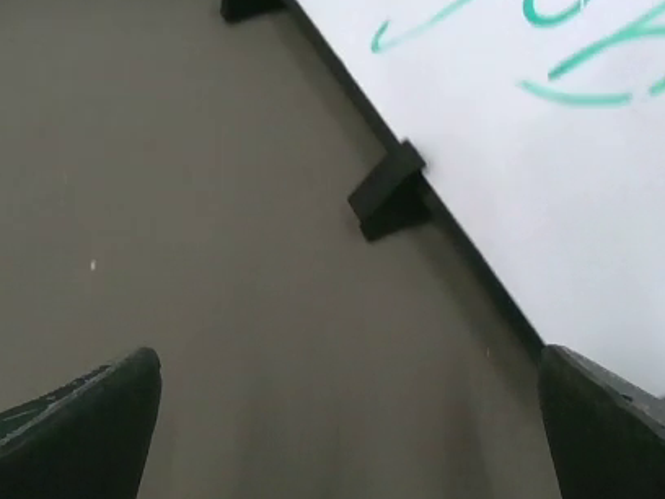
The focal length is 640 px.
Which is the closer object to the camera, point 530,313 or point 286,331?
point 530,313

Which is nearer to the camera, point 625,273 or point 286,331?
point 625,273

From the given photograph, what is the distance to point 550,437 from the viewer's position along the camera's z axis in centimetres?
14.2

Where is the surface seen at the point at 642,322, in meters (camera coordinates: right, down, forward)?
(0.085, 0.020, 0.169)

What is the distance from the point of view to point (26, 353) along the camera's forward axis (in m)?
0.226

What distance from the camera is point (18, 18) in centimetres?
32.9

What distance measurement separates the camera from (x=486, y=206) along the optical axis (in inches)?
8.01

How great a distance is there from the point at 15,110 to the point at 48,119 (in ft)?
0.059

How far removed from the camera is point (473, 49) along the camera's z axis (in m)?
0.220

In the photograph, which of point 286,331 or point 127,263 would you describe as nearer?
point 286,331

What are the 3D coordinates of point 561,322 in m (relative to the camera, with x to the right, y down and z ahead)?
(0.067, 0.021, 0.182)

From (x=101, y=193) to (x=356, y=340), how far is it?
0.403ft

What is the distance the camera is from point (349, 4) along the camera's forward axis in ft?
0.856

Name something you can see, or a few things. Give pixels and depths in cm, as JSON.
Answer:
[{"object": "whiteboard", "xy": [626, 173], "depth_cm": 18.0}]

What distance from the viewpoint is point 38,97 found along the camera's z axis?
0.297 metres

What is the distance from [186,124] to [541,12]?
6.00 inches

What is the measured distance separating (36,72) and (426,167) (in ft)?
0.649

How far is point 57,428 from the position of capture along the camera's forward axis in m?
0.099
